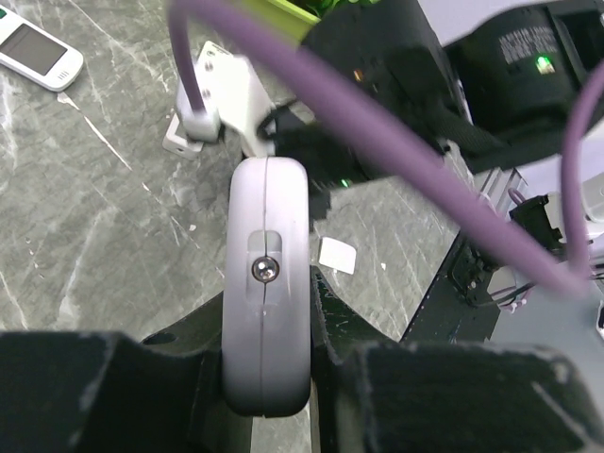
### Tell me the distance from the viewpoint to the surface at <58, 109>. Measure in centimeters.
about 32.3cm

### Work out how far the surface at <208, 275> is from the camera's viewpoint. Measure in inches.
about 13.6in

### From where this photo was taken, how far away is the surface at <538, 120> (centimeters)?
about 19.2cm

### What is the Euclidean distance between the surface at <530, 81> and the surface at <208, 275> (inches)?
about 11.2in

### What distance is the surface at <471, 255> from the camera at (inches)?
about 22.3in

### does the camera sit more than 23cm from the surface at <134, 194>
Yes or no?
yes

